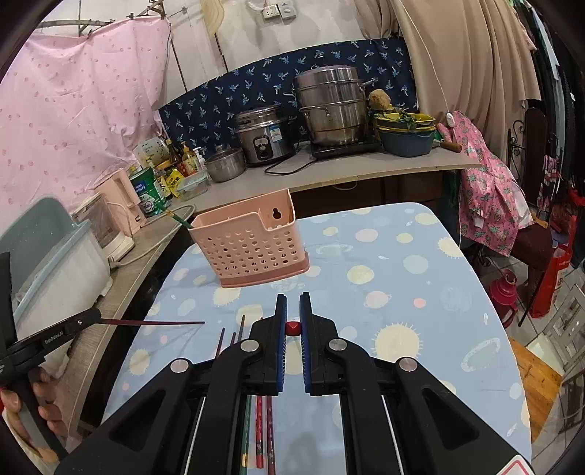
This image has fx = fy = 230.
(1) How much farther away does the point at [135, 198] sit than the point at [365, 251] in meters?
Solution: 0.228 meters
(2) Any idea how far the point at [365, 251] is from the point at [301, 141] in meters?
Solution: 0.963 meters
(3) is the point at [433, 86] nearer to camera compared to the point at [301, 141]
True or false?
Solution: true
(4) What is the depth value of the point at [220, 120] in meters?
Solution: 1.083 meters
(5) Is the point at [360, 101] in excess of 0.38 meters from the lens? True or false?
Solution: true
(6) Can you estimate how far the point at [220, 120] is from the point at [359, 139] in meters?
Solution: 0.780 meters
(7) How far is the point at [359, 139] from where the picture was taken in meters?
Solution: 0.805 meters
